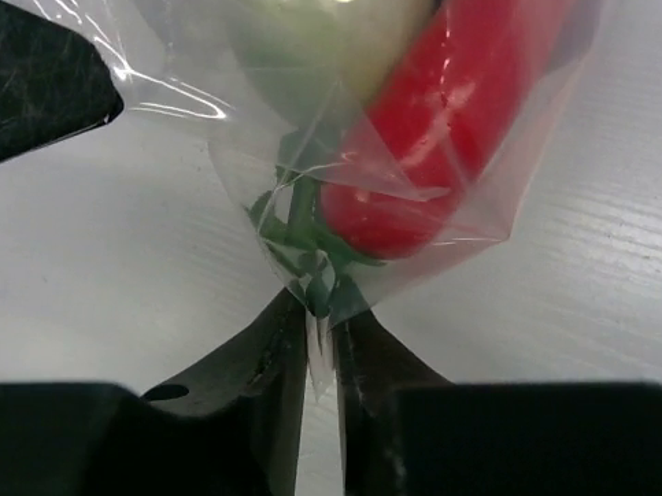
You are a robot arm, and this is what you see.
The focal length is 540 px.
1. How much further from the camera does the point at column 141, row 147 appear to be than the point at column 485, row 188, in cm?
4.5 cm
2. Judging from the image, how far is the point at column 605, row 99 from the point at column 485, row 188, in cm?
5.6 cm
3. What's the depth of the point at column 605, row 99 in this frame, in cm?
19.9 cm
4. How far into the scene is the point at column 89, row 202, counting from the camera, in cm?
25.9 cm
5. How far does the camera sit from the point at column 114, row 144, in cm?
25.7 cm
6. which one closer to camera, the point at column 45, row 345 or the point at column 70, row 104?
the point at column 70, row 104
